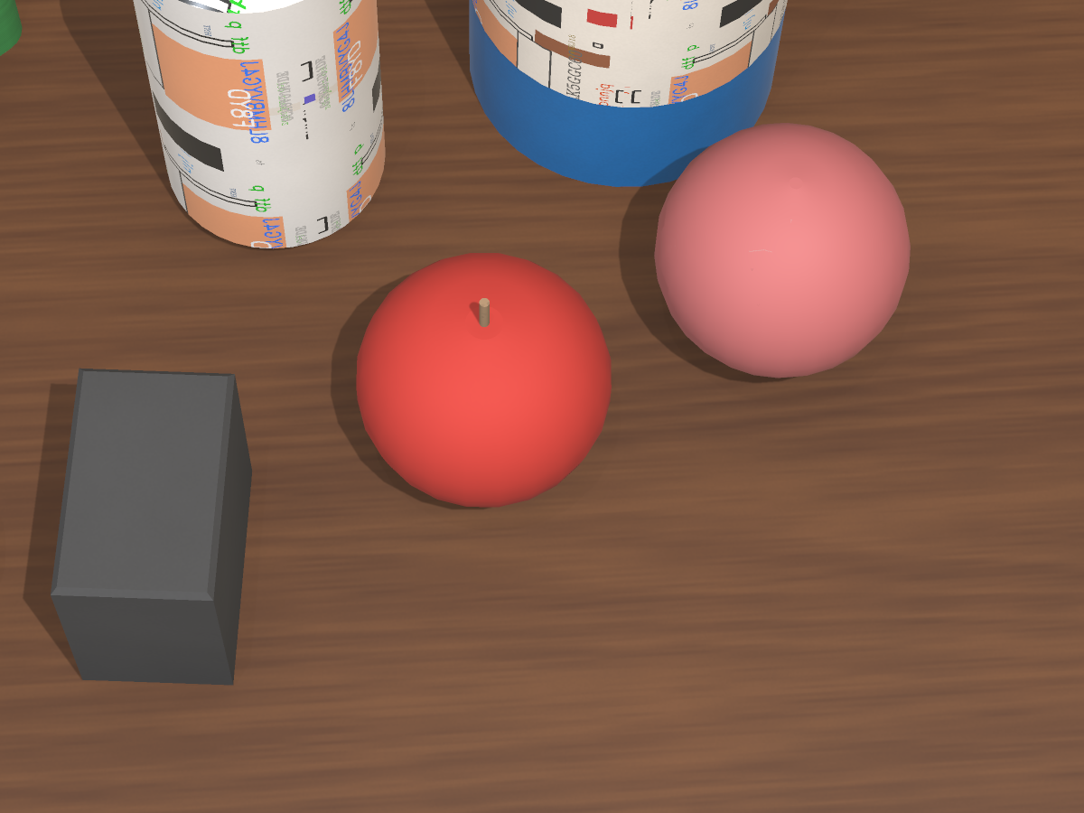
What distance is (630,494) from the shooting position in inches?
26.69

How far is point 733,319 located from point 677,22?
0.08m

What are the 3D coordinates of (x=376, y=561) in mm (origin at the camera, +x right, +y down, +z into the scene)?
(-43, 40, 668)

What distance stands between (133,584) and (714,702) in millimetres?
152

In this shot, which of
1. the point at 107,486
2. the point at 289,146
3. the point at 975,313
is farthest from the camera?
the point at 975,313

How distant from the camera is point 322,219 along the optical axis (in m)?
0.70

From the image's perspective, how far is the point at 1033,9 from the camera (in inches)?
29.62

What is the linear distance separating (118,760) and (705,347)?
0.599 feet

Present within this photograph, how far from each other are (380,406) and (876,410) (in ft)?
0.46

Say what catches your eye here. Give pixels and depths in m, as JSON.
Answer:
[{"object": "block", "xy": [154, 527], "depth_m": 0.607}]

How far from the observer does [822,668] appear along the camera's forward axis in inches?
25.86

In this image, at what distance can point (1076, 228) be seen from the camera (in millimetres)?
718

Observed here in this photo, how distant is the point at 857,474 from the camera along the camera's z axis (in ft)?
2.24

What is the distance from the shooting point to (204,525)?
0.61m

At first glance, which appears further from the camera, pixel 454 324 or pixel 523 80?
pixel 523 80

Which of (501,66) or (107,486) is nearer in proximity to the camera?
(107,486)

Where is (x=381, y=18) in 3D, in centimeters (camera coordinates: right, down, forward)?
(-4.7, -11.3, 74.6)

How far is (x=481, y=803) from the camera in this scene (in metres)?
0.64
